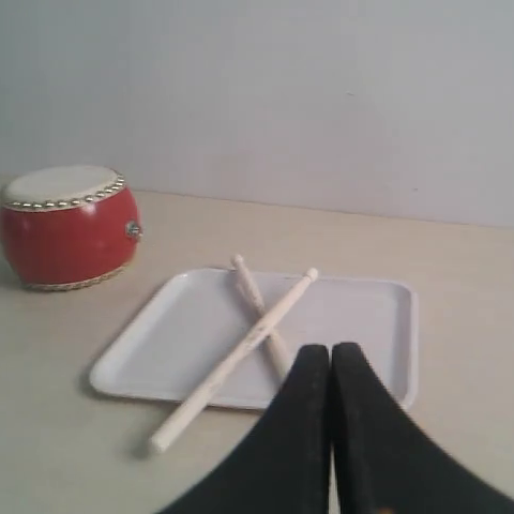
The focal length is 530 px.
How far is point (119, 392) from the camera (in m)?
0.41
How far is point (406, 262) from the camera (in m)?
0.60
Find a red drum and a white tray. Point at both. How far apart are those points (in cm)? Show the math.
Red drum: pixel (70, 230), depth ≈ 52.4 cm
White tray: pixel (196, 318), depth ≈ 50.5 cm
Difference in the image plane ≈ 15.3 cm
Depth difference = 52.4 − 50.5 = 1.9 cm
Distance = √(difference in the image plane² + depth difference²) = √(15.3² + 1.9²) = 15.4 cm
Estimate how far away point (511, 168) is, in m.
0.63
